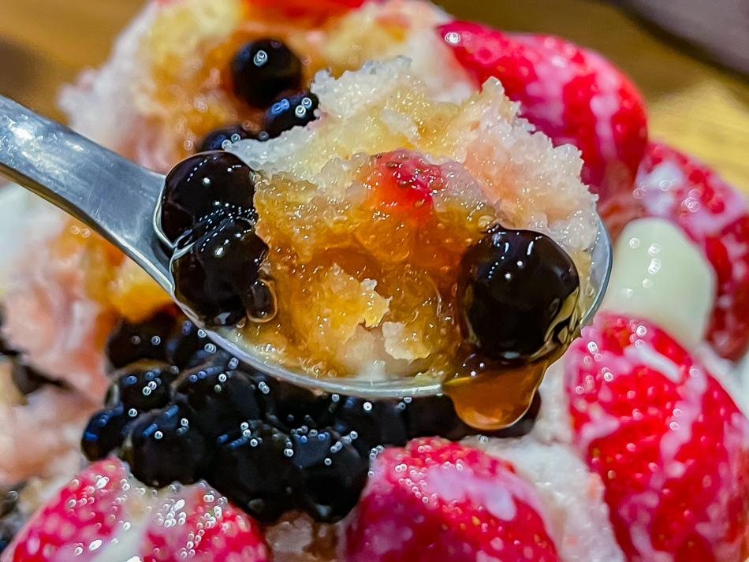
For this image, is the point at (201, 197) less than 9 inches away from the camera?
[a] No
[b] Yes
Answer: [b]
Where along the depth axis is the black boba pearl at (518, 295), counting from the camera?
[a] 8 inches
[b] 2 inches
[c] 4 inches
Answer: [c]
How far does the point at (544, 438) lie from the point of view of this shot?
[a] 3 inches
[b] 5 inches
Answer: [b]
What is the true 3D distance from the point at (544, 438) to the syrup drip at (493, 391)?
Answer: 1 inch
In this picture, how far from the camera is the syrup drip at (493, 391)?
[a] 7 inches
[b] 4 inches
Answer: [b]
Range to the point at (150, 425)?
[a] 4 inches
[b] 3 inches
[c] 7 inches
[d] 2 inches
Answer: [a]
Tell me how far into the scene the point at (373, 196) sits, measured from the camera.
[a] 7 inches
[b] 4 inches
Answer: [b]
